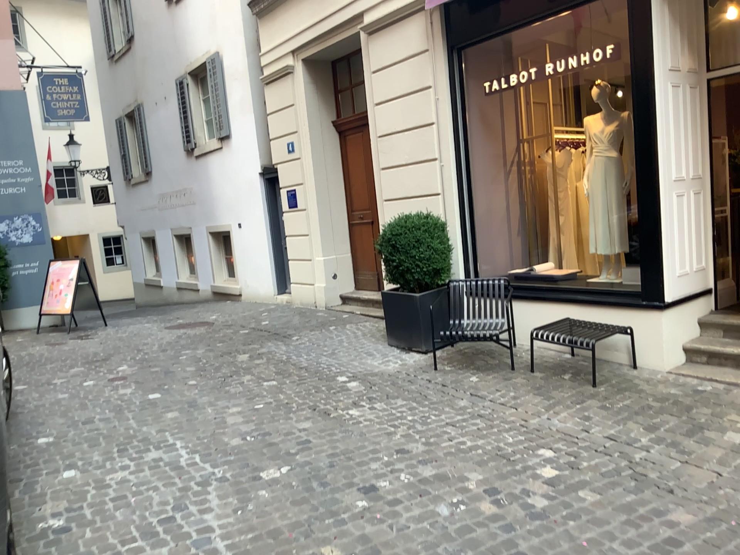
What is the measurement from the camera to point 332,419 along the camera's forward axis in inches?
172

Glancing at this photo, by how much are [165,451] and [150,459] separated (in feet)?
0.47

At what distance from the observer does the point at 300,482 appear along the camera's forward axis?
3363 mm

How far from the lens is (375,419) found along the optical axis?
4.35 metres

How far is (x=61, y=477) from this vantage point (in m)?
3.48

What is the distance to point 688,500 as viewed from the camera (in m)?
3.08

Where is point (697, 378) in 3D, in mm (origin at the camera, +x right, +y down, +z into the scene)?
(2545, 771, 4688)

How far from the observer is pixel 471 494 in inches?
125

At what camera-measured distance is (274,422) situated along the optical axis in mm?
4352

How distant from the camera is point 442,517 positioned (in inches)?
116

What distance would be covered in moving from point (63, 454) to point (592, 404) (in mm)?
3595

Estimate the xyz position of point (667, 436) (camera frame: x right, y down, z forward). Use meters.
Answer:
(1.91, 1.00, 3.85)

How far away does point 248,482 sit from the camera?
11.1 ft

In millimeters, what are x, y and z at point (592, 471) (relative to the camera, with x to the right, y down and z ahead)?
(1278, 1080, 3424)
